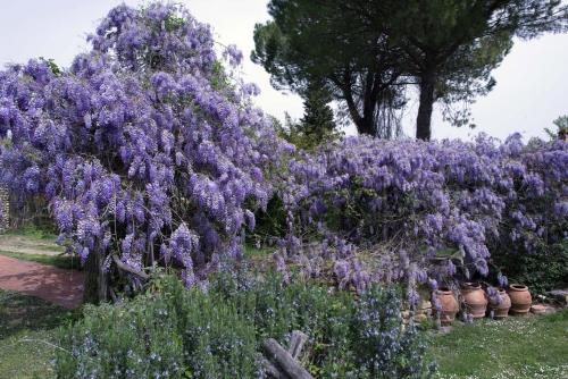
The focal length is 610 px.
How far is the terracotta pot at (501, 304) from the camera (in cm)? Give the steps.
Edge pixels: (500, 290), (500, 319)
Actual size: about 33.1 cm
Apparent size = 319 - 290 = 29 px
Distance = focal length * actual size / apparent size = 610 * 33.1 / 29 = 696.2 cm
